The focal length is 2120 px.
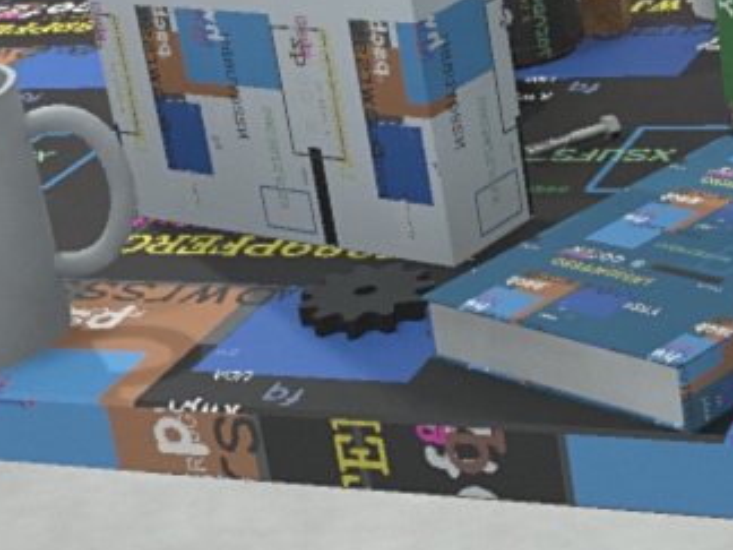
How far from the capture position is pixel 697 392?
668mm

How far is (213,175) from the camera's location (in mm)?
895

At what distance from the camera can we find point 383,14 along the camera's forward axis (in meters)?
0.796

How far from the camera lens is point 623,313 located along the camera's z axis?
704mm

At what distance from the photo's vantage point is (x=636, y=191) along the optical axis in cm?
80.4

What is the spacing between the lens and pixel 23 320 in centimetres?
80.7

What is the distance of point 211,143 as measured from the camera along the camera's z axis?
888mm

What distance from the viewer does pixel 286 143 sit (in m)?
0.858

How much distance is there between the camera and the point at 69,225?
3.100 feet
